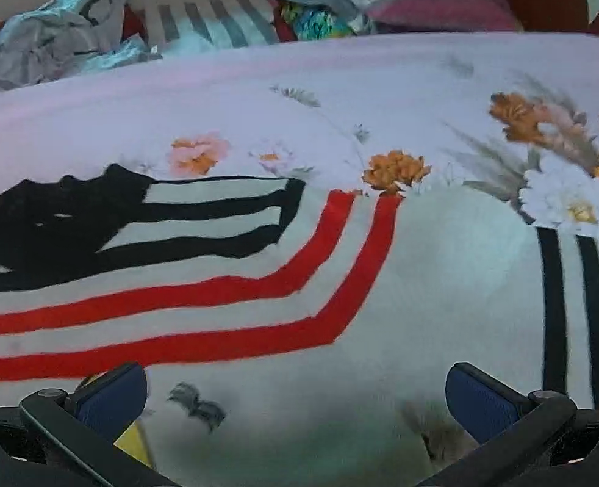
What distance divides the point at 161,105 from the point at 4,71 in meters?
0.952

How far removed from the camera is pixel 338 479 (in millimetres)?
200

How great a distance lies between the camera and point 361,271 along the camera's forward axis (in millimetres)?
291

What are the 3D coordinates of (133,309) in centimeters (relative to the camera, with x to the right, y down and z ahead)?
(-10.5, 4.1, 27.3)

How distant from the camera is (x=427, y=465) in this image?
20.3 centimetres

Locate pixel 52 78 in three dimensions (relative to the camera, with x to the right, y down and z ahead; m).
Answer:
(-0.681, -0.461, 1.066)

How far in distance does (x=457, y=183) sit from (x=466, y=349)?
17.0 centimetres

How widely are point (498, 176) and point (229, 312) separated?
0.270 metres

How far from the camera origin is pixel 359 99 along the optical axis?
0.465 m

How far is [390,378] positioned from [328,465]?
0.060 meters

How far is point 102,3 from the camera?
123.4 centimetres

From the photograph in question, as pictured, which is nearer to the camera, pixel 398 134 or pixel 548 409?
pixel 548 409

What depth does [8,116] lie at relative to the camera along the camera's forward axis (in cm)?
45.1

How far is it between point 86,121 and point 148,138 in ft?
0.291

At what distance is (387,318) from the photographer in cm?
26.8

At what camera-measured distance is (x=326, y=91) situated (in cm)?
47.4

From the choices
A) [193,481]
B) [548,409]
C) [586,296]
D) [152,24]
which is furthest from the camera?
[152,24]

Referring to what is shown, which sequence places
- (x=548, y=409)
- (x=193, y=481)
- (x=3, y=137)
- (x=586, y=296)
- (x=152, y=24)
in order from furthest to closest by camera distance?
(x=152, y=24) → (x=3, y=137) → (x=586, y=296) → (x=193, y=481) → (x=548, y=409)

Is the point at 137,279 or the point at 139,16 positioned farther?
the point at 139,16

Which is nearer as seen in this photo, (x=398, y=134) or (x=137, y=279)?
(x=137, y=279)

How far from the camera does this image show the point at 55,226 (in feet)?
1.052

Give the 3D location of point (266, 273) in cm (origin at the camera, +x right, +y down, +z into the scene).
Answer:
(-2.1, 1.9, 29.1)

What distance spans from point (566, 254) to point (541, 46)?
47.6 centimetres
